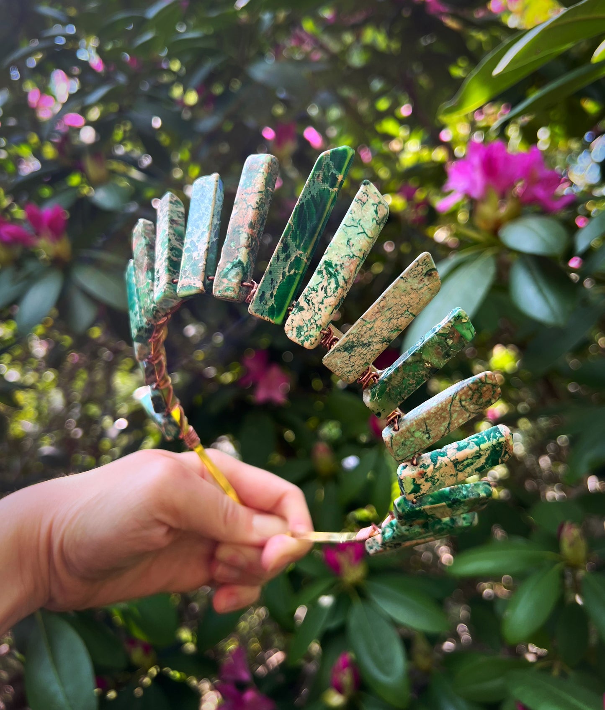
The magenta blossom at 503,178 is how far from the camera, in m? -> About 0.615m.
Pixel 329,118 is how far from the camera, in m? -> About 0.829m.
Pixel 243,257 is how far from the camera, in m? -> About 0.408m.
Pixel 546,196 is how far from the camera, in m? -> About 0.616m.
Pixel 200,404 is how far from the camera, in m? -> About 0.749m.
